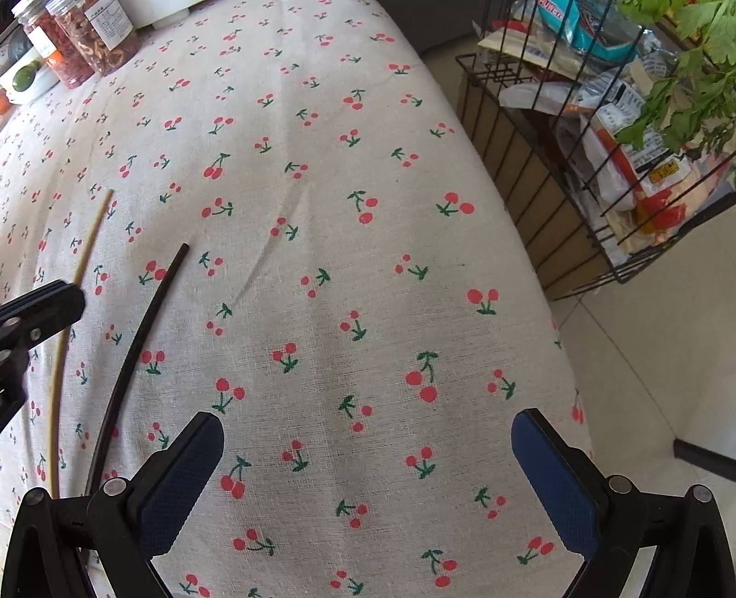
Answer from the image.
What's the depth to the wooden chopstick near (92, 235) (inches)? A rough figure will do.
Around 6in.
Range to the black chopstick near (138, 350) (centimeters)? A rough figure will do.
Maybe 14cm.
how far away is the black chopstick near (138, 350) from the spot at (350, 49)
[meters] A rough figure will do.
About 0.23m apart.
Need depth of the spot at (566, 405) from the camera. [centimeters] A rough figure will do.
Maybe 13cm.
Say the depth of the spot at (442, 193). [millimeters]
Its depth is about 149mm.
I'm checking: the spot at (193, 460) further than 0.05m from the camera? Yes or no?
yes
